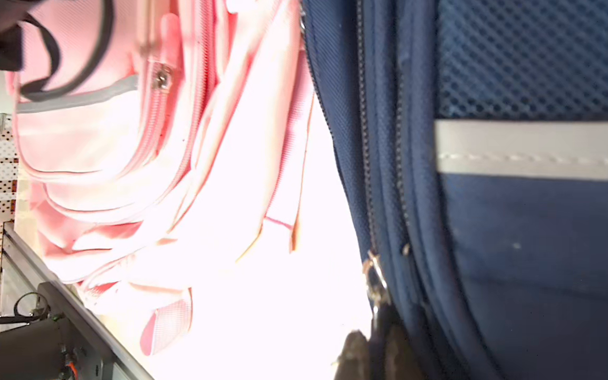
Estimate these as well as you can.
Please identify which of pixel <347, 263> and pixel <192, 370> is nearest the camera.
Of pixel <347, 263> and pixel <192, 370>, the one in front from the camera's view is pixel <347, 263>.
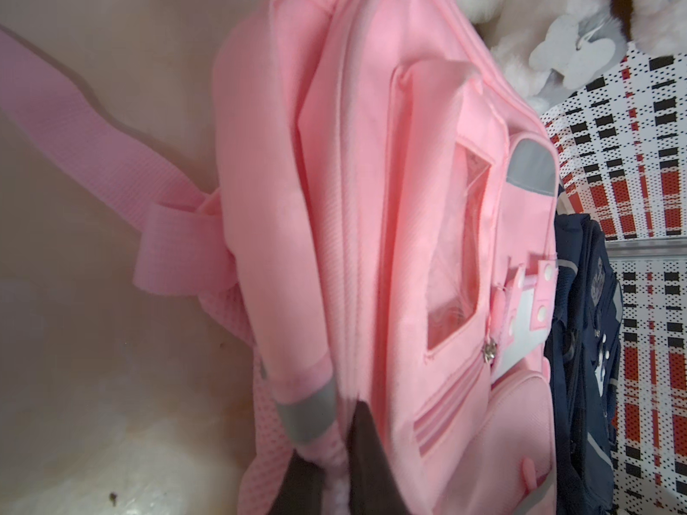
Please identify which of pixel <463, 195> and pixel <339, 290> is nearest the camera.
Of pixel <463, 195> and pixel <339, 290>, the one in front from the camera's view is pixel <339, 290>.
